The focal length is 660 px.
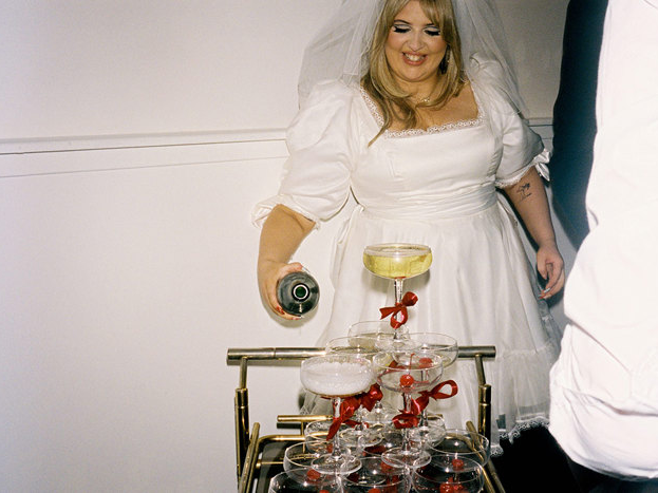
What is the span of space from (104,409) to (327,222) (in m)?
0.79

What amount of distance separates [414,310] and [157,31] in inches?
37.9

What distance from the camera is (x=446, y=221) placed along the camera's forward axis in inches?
66.3

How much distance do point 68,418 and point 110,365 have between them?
0.18 metres

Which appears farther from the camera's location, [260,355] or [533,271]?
[533,271]

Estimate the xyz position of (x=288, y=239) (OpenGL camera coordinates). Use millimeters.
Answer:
(-100, 19, -1666)

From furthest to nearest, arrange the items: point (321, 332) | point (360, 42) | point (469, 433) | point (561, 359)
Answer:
point (321, 332) > point (360, 42) > point (469, 433) > point (561, 359)

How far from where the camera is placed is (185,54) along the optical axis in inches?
67.6

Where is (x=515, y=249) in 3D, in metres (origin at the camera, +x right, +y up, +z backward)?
(0.51, -0.01, -1.80)

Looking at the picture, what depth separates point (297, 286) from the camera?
124cm

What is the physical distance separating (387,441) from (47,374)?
105cm

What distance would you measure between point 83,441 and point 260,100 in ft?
3.39

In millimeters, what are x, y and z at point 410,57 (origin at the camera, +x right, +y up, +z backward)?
(201, 468, -1641)

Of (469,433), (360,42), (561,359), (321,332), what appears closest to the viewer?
(561,359)

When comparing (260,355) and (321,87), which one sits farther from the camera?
(321,87)

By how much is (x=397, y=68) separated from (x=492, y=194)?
0.43 metres

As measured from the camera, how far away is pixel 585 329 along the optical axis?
54 cm

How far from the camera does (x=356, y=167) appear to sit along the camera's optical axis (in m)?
1.68

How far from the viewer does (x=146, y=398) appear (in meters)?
1.83

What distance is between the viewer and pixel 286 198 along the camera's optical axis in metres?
1.70

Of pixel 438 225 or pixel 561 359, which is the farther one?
pixel 438 225

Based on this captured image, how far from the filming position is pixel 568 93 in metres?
1.78

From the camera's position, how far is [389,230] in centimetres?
169
